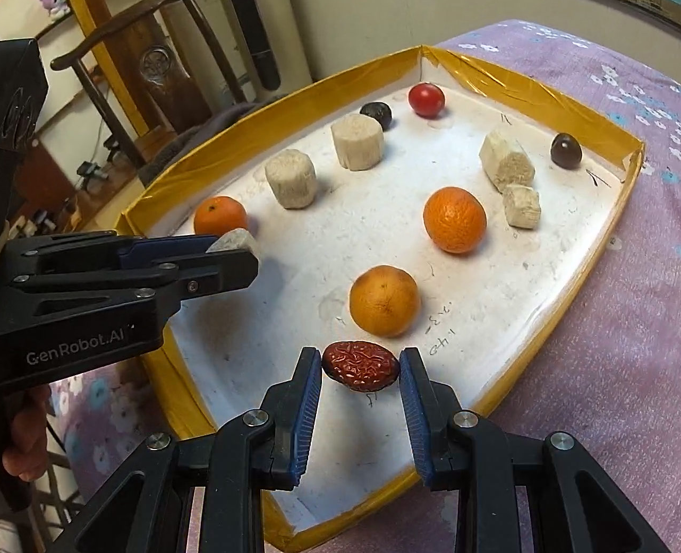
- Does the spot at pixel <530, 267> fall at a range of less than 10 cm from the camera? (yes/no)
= no
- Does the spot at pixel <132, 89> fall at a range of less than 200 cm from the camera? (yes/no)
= yes
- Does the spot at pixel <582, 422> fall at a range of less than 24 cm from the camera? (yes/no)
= yes
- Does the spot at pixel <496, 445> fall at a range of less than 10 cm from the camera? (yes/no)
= yes
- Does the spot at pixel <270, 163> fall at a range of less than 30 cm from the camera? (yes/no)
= yes
